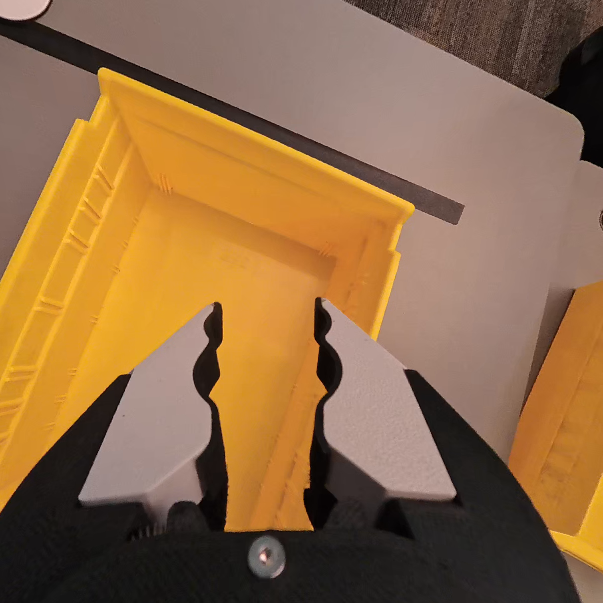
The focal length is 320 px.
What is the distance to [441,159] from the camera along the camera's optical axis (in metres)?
0.37

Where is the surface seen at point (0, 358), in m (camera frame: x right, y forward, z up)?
(-0.175, 0.168, -0.034)

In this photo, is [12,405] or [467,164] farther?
[467,164]

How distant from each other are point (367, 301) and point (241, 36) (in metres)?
0.29

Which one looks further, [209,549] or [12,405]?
[12,405]

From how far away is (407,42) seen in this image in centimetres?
38.1

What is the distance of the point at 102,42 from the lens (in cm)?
30.0

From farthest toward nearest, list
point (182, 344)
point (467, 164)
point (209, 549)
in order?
point (467, 164), point (182, 344), point (209, 549)

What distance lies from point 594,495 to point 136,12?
1.900ft

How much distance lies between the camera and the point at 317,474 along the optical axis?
0.07m

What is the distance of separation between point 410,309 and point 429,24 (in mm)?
1453

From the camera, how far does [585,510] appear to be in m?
0.27

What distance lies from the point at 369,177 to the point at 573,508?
13.62 inches

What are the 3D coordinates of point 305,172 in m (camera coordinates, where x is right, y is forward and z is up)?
(0.000, 0.224, 0.083)

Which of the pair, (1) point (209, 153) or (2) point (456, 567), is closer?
(2) point (456, 567)

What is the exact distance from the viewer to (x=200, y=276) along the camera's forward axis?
28.5 cm

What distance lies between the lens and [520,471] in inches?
13.32

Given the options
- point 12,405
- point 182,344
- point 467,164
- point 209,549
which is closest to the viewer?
point 209,549

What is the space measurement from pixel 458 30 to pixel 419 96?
1.33 metres

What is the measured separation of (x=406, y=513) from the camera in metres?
0.06

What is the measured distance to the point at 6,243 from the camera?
25.2 centimetres

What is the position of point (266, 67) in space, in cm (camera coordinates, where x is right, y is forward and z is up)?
(-3.8, 33.8, 22.4)

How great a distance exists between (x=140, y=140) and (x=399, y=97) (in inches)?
10.64
